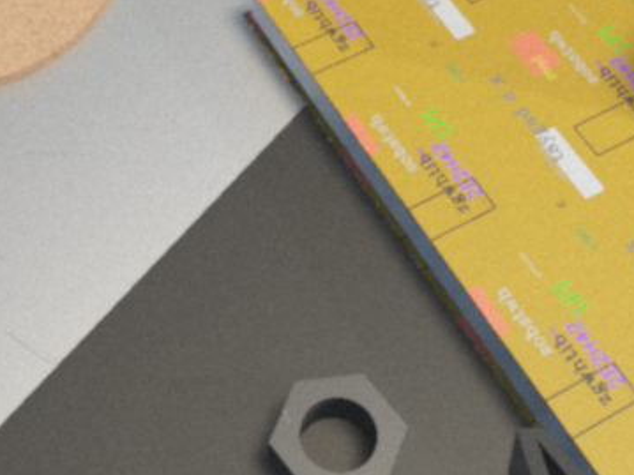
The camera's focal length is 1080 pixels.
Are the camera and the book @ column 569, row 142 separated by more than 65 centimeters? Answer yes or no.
no
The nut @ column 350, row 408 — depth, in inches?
roughly 9.3 inches
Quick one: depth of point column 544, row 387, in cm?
roughly 23.4 centimeters
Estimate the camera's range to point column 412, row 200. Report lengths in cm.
roughly 25.4 centimeters
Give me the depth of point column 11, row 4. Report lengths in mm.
roughly 291 millimeters
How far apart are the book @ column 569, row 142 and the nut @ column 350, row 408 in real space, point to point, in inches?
roughly 3.4 inches
